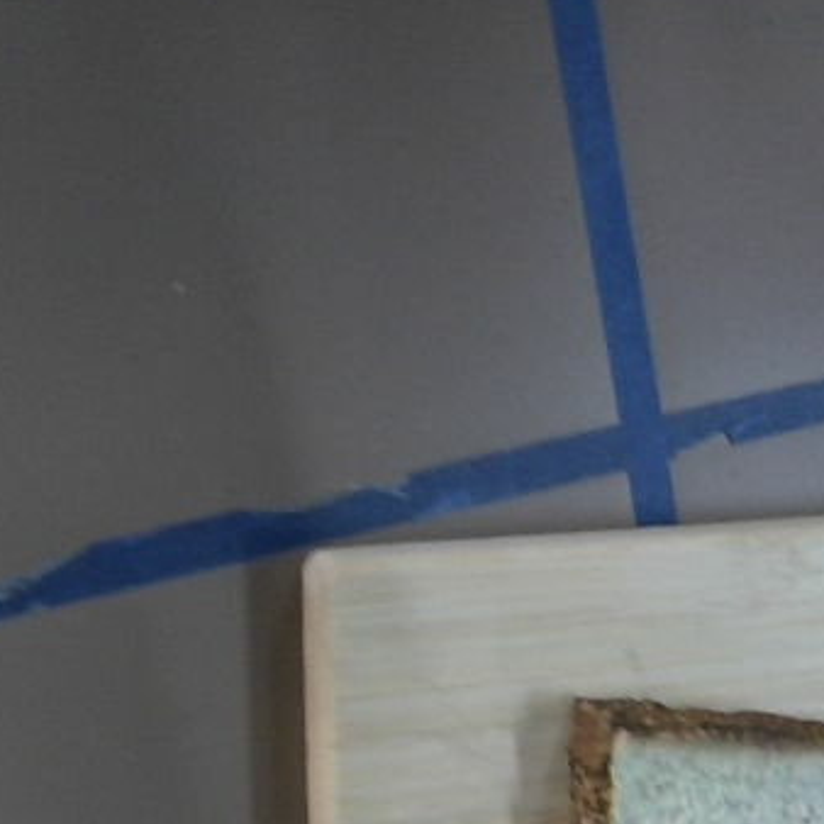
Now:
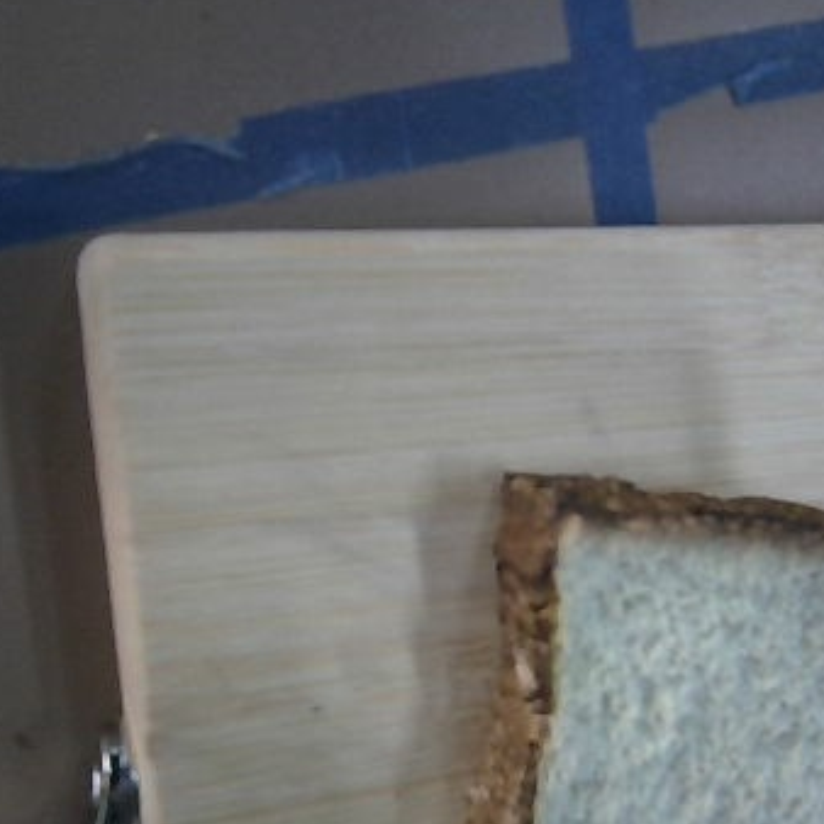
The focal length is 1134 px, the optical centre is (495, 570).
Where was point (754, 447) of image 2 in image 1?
[746, 676]
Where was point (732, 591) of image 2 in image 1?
[731, 779]
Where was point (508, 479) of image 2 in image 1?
[577, 702]
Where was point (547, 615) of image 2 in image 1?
[604, 796]
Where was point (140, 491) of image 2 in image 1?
[341, 714]
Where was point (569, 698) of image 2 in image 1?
out of view
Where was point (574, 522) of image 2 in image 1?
[622, 734]
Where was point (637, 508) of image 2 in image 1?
[665, 723]
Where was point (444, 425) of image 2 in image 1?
[535, 667]
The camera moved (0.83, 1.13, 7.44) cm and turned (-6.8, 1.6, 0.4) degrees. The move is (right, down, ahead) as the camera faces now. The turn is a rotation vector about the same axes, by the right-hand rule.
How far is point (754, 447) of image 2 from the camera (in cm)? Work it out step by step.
Same point in image 1: (746, 676)
Lens distortion: small
Corrected for the turn = (746, 676) rotated by (6.8, -1.6, -0.4) degrees = (712, 539)
Disparity in y = 539 - 447 = 92 px
Pixels from centre = 539 - 570 = -31 px
Depth = (focal length * move down - pixels from centre * move ahead) / disparity = (1134 * 1.13 - (-31) * 7.44) / 92 = (1281.42 - (-230.64)) / 92 = 1512.06 / 92 = 16.4 cm
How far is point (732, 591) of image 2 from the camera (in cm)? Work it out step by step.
Same point in image 1: (731, 779)
Lens distortion: small
Corrected for the turn = (731, 779) rotated by (6.8, -1.6, -0.4) degrees = (696, 640)
Disparity in y = 640 - 591 = 49 px
Pixels from centre = 640 - 570 = 70 px
Depth = (focal length * move down - pixels from centre * move ahead) / disparity = (1134 * 1.13 - 70 * 7.44) / 49 = (1281.42 - 520.8) / 49 = 760.62 / 49 = 15.5 cm
